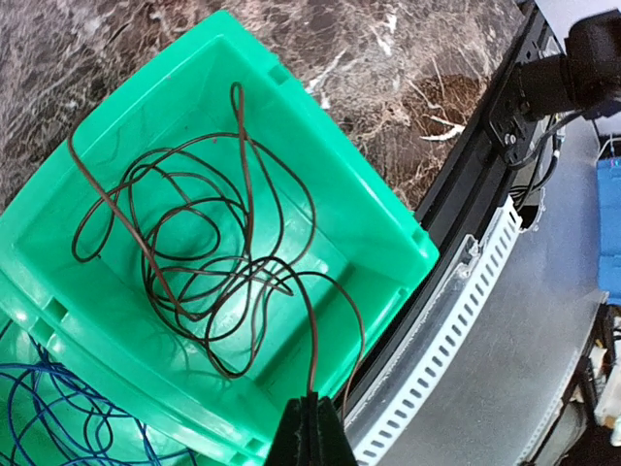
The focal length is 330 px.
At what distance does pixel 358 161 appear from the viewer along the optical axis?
125 millimetres

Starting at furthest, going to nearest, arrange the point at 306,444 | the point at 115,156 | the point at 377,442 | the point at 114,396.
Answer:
the point at 377,442 > the point at 115,156 > the point at 114,396 > the point at 306,444

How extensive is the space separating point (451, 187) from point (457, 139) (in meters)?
0.04

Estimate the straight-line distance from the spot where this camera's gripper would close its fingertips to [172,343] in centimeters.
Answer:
8.0

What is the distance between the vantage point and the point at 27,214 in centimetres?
8.0

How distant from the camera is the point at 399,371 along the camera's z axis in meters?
0.24

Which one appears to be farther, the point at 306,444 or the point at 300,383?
the point at 300,383

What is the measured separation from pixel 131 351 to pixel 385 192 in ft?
0.37

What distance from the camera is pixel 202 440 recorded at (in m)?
0.10

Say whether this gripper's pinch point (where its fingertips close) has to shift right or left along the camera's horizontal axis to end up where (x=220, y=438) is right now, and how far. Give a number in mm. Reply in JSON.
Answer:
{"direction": "left", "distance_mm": 34}

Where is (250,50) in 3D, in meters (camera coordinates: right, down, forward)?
(-0.019, -0.066, 0.107)

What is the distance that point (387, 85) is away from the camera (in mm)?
223

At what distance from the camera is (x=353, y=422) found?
8.83 inches

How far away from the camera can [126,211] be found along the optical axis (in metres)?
0.16

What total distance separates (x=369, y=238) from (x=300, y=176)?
0.150ft

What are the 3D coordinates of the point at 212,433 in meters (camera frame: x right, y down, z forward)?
(-0.034, 0.075, 0.107)

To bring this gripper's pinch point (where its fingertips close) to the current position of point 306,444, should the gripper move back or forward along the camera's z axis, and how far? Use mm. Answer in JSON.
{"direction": "back", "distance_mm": 22}

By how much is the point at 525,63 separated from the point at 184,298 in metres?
0.39

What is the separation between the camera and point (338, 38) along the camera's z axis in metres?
0.21

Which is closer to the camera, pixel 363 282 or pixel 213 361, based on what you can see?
pixel 213 361

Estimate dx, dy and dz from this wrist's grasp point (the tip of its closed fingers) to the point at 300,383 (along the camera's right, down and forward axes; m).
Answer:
(-0.004, 0.029, 0.080)

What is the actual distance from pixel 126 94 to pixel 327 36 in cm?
16.2

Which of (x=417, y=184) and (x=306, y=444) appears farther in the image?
(x=417, y=184)

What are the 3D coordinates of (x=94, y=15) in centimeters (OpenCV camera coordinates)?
(-12.5, -13.2, 14.3)

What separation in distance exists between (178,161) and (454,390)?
300 mm

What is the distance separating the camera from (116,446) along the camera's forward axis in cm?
15.8

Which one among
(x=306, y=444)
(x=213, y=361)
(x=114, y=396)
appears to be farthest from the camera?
(x=213, y=361)
